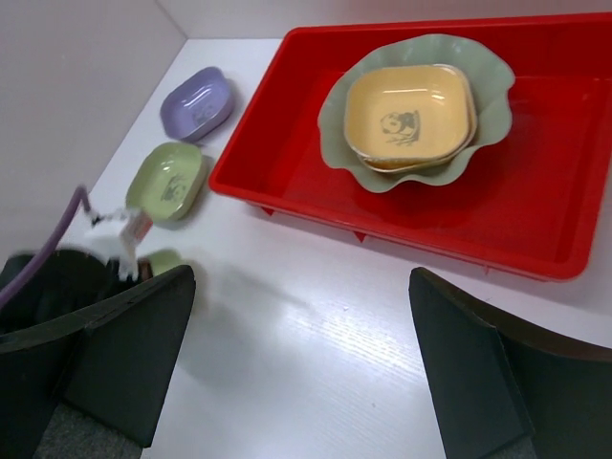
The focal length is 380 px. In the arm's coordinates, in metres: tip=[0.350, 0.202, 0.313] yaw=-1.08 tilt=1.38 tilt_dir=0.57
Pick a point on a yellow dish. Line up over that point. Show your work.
Yellow dish: pixel (406, 115)
Spot straight below the gripper: (423, 368)
Gap right in the picture: about 0.025 m, after correcting for the viewing angle (in raw pixels, the point is left of the landing spot)
Gap up in the picture: about 0.301 m
Picture right, in the arm's axes = (cos(yaw), sin(yaw)) = (cos(-1.08), sin(-1.08)) = (0.471, -0.882)
Picture up, in the arm's axes = (-sin(yaw), cos(yaw)) = (0.882, 0.471)
Move = gap right * picture right + gap up * picture up = 0.025 * (0.471, -0.882) + 0.301 * (0.882, 0.471) = (0.277, 0.120) m
Goal = tip + move = (0.350, 0.202) + (0.277, 0.120) = (0.627, 0.322) m
Distance to move = sqrt(0.277^2 + 0.120^2) = 0.302 m
Already lined up (within 0.02 m)? 0.302 >= 0.02, so no
